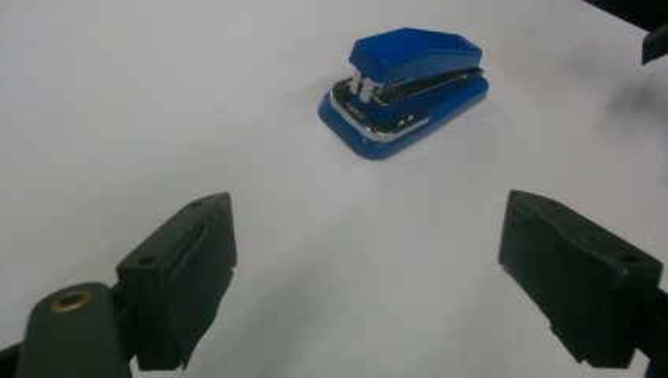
(1) Please report the distance between the lens and the stapler at pixel x=407, y=90. (in inches) Tell me briefly.
Solution: Close to 8.2 inches.
(2) Compare pixel x=175, y=194 with pixel x=552, y=189: which one is closer to the camera? Answer in a sentence.
Solution: Pixel x=175, y=194 is closer to the camera.
(3) Tell me how far it is between the stapler at pixel x=407, y=90 and pixel x=501, y=323. (in inches) Tell me briefly.
Solution: Estimated: 5.3 inches.
(4) Estimate depth: pixel x=498, y=277. (in inches) Tell me briefly.
Solution: Looks like 6.7 inches.
(5) Give me the range from the camera to pixel x=501, y=323. (in inches) Tell me briefly.
Solution: Estimated at 6.1 inches.
(6) Give me the depth of pixel x=632, y=32. (in inches) Tell me briefly.
Solution: Estimated at 16.3 inches.
(7) distance camera pixel x=410, y=232
(in inches) Answer in a sentence.
Solution: I'd say 6.9 inches.
(8) Tell me the distance from the camera to pixel x=564, y=107. (in inches) Answer in a sentence.
Solution: That's 11.0 inches.
